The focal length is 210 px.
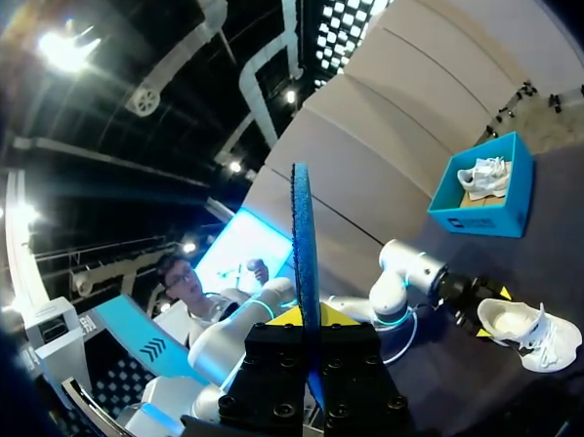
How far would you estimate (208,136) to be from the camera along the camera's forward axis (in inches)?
199.07

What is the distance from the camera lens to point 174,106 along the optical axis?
3703 mm

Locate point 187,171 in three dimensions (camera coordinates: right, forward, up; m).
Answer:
(-2.979, 5.234, 1.357)

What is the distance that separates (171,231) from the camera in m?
5.671

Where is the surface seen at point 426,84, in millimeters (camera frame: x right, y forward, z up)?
(1415, 1546, 1525)

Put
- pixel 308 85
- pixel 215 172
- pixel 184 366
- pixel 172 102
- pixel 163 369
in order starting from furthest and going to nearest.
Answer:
pixel 215 172
pixel 308 85
pixel 172 102
pixel 184 366
pixel 163 369

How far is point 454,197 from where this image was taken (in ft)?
2.118

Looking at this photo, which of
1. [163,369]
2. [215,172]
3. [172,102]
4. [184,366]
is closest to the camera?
[163,369]

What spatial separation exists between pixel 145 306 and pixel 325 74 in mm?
9240

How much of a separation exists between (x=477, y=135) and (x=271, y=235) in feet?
8.696

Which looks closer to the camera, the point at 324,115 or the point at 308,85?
the point at 324,115

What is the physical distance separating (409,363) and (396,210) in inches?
62.60

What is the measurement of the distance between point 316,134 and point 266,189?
728mm

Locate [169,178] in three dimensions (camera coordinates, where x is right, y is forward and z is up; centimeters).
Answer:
(-337.5, 485.7, 110.1)

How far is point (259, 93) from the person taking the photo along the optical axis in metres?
5.075

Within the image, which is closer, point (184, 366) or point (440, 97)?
point (440, 97)

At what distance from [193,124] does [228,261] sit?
4352mm

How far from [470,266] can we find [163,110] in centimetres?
536.8

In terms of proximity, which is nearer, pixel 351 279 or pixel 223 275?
pixel 223 275

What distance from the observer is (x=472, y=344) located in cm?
28.0

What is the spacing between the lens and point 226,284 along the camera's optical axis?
5.487ft

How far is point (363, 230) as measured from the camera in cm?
189.5

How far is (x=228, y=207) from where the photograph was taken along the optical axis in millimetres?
6406
